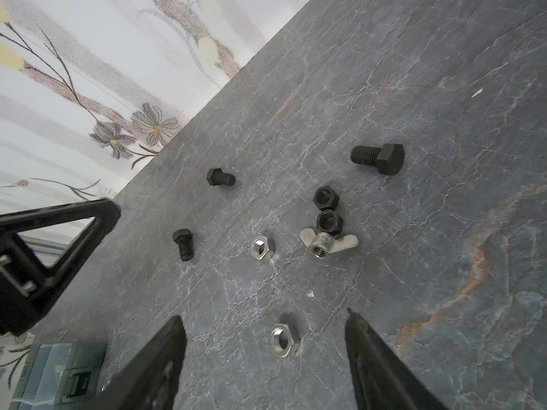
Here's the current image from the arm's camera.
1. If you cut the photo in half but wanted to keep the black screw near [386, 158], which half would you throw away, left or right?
Left.
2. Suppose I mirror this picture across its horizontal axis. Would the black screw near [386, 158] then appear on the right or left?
Right.
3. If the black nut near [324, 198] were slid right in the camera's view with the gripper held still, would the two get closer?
No.
